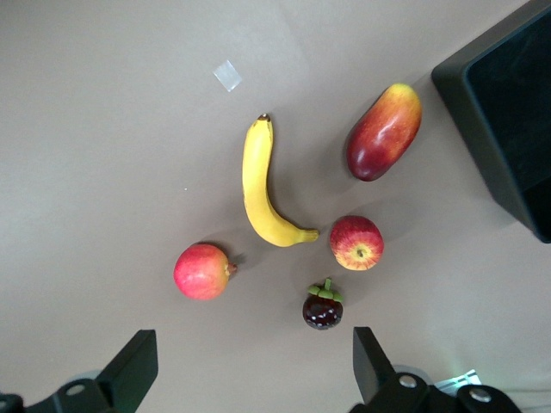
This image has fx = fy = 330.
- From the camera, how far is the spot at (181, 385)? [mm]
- about 616 millimetres
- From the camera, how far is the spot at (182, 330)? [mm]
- about 567 millimetres
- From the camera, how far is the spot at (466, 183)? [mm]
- about 466 millimetres
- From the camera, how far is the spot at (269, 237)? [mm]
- about 458 millimetres
